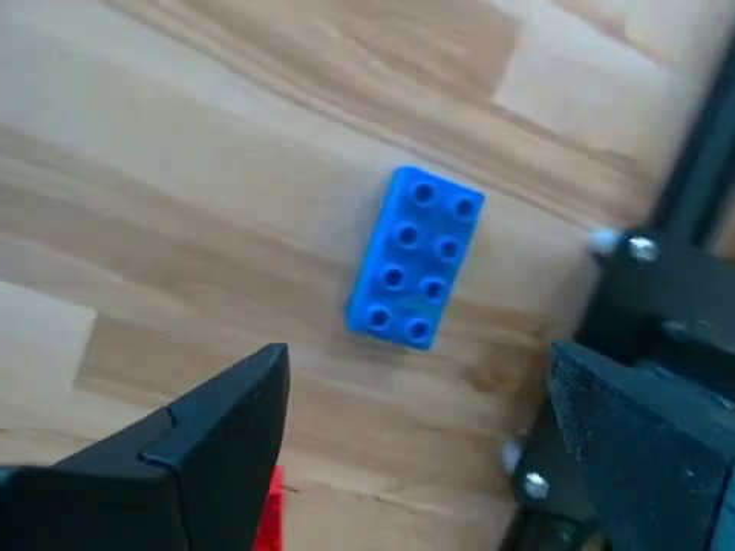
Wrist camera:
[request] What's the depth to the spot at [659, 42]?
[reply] 209 millimetres.
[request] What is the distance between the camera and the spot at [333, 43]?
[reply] 188 millimetres.
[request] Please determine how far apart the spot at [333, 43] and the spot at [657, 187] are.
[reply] 155 millimetres.
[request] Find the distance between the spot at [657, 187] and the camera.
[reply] 221 millimetres.
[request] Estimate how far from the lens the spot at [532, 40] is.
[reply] 200 millimetres.
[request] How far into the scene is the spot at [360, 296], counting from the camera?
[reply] 190 millimetres.
